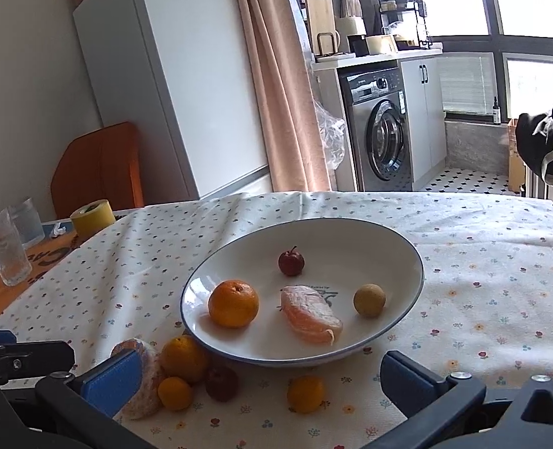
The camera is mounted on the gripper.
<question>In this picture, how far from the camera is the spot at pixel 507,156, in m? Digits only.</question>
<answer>2.323</answer>
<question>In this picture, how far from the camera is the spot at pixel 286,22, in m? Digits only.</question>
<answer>1.246</answer>
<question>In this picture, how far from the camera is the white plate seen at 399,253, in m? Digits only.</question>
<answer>0.326</answer>
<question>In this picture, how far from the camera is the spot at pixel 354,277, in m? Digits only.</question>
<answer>0.349</answer>
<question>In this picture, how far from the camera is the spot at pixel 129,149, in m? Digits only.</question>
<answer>1.178</answer>
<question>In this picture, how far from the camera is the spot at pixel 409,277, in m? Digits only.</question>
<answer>0.292</answer>
